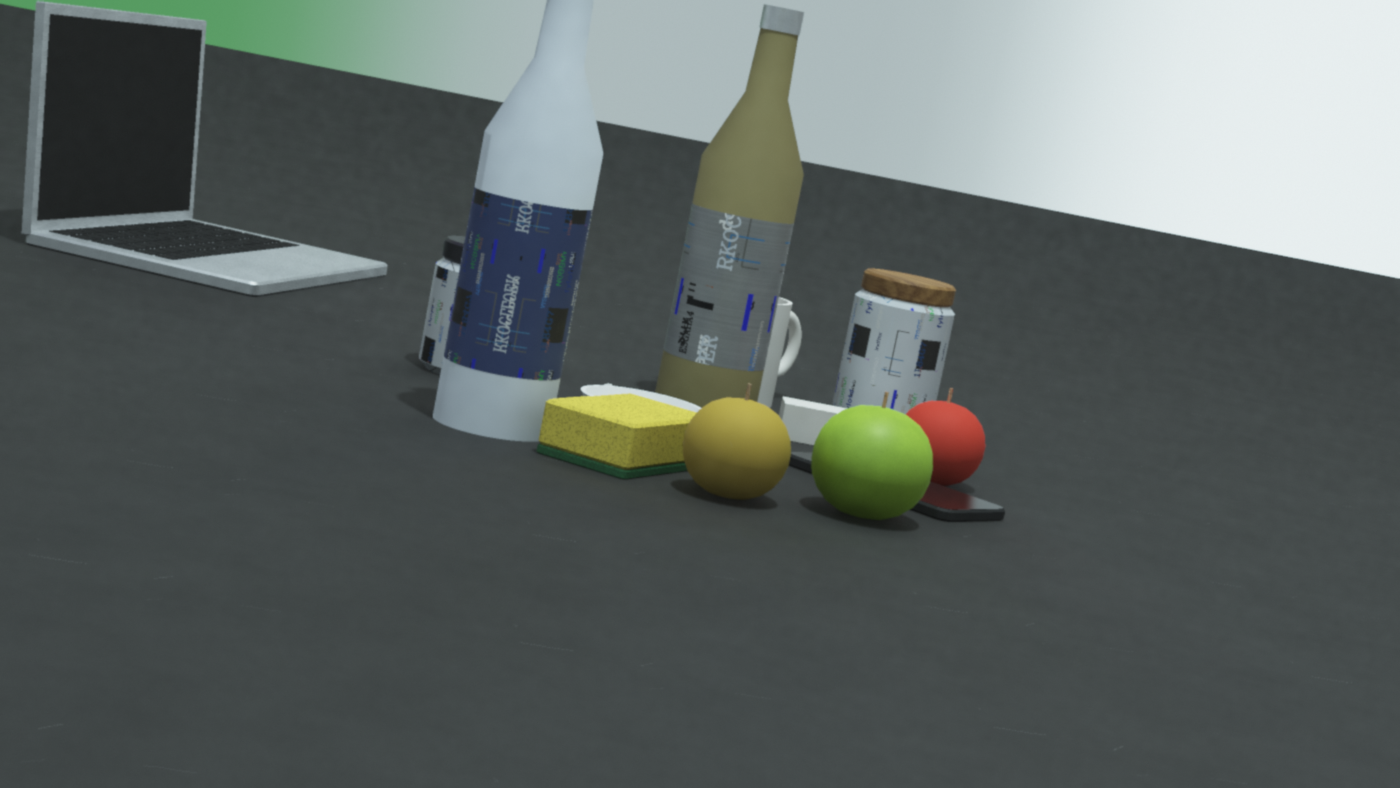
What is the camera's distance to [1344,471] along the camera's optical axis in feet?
6.932

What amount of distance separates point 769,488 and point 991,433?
53.8 centimetres

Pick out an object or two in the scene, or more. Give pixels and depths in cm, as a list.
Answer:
- jar [895, 341]: 171.2 cm
- sponge [615, 434]: 141.5 cm

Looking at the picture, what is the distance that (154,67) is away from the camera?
6.763ft

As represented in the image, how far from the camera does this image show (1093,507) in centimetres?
165.3

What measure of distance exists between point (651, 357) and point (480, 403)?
1.660 feet

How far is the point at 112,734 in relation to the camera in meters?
0.799

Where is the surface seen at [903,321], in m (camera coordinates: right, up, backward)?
(0.149, 0.053, -1.710)

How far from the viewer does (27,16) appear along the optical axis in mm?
5570

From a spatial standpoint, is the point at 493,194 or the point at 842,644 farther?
the point at 493,194

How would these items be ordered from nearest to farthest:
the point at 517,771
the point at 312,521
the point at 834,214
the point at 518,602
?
the point at 517,771 → the point at 518,602 → the point at 312,521 → the point at 834,214

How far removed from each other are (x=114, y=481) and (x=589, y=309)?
1.059m

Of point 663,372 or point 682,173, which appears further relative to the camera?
point 682,173

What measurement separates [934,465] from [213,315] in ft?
1.794

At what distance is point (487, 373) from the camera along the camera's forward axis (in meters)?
1.460

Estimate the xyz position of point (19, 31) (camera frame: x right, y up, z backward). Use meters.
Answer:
(-1.423, 0.758, -4.879)

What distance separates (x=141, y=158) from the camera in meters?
2.059

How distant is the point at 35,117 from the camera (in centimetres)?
187.3
